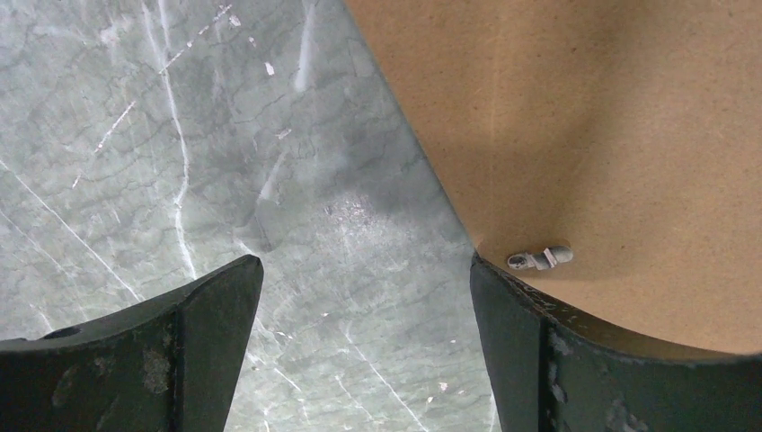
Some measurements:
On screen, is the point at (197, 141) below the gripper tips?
no
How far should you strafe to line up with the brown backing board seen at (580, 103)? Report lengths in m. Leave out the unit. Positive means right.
+0.065
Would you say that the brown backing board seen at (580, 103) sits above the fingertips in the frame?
yes
